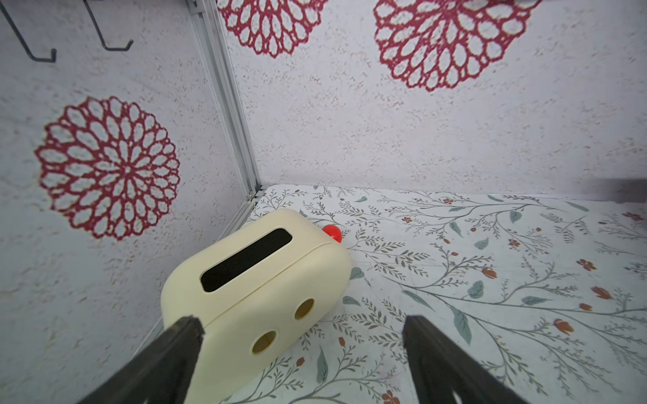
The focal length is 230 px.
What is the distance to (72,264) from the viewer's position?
0.24 metres

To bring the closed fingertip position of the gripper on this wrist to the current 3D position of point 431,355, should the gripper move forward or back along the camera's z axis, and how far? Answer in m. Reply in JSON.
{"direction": "back", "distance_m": 0.020}

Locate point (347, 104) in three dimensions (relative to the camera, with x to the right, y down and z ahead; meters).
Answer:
(0.072, -0.166, 0.416)

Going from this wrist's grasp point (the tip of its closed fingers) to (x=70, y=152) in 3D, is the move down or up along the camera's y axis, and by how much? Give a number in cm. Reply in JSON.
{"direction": "up", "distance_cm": 9.8}

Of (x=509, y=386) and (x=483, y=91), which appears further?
(x=483, y=91)

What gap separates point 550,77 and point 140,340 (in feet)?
2.26

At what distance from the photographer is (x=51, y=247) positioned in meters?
0.23

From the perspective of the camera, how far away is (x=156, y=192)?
333 mm

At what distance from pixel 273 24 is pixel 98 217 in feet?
1.19

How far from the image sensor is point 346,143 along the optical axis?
458 mm

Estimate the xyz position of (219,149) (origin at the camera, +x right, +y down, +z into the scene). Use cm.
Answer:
(-17.8, -9.6, 45.3)

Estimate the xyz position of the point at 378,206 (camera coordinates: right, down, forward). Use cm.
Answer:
(13.0, 1.1, 41.7)

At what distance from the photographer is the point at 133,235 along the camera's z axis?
30.5 cm

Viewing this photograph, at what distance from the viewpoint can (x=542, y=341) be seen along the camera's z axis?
8.99 inches

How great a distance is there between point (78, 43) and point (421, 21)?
1.397 feet

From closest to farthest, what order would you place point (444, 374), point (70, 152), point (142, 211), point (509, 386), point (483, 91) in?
point (444, 374), point (509, 386), point (70, 152), point (142, 211), point (483, 91)

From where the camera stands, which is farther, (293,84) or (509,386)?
(293,84)

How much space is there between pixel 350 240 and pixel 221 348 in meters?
0.23

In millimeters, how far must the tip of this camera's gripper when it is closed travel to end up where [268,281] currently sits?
112

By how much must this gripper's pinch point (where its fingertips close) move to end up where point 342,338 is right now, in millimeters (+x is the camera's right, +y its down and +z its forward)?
(38, 94, 156)

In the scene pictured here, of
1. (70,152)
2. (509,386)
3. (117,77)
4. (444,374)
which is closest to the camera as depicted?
(444,374)

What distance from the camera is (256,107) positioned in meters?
0.46

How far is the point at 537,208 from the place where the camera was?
37.2 cm

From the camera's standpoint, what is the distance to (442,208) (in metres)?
0.40

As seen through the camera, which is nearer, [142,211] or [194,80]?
[142,211]

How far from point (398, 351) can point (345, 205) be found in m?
0.24

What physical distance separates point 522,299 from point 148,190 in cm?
49.3
